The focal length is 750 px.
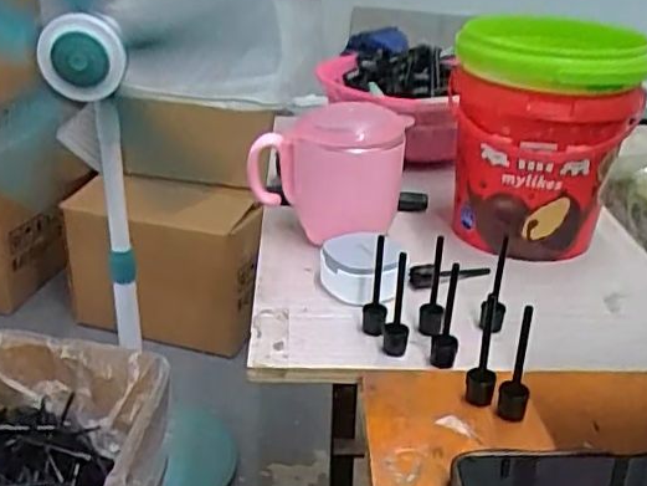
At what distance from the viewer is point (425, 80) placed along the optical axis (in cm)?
69.3

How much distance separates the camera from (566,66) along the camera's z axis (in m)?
0.483

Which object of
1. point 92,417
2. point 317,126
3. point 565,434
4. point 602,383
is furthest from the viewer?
point 92,417

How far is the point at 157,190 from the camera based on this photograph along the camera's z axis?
1627 millimetres

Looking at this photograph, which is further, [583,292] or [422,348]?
[583,292]

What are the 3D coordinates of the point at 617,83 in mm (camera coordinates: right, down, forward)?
(192, -103, 488)

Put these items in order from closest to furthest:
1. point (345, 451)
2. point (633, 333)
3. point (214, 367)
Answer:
point (633, 333) < point (345, 451) < point (214, 367)

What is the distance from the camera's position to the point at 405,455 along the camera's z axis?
0.357m

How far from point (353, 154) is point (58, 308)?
1.461 meters

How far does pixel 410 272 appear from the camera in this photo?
50.5 cm

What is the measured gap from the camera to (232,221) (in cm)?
146.1

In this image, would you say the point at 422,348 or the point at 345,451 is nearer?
the point at 422,348

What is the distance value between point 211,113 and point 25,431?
2.401 feet

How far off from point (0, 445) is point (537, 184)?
0.661 metres

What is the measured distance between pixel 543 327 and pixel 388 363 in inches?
4.21

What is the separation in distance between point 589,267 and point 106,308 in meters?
1.319

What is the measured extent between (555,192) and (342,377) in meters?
0.206

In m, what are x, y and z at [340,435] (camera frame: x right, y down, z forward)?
(0.027, 0.300, 1.164)

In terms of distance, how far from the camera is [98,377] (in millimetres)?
873

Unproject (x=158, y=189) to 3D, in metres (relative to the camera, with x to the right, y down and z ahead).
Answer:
(-0.361, -0.117, 1.639)

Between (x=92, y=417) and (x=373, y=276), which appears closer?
(x=373, y=276)

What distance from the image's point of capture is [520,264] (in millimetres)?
545

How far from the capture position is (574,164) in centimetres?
50.6
